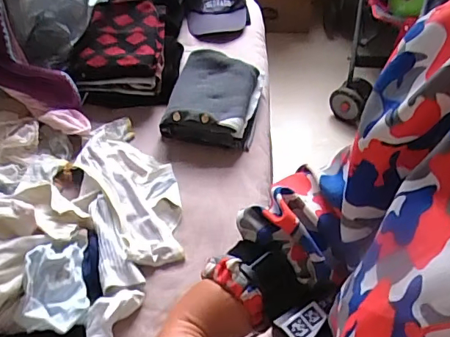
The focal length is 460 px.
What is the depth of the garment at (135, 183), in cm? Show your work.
Endpoints: (82, 146), (183, 259)
Physical size: about 33.2 cm
Size in pixels = sqrt((183 - 82)^2 + (259 - 146)^2) = 152 px
Depth = focal length * physical size / size in pixels = 460 * 33.2 / 152 = 100.5 cm
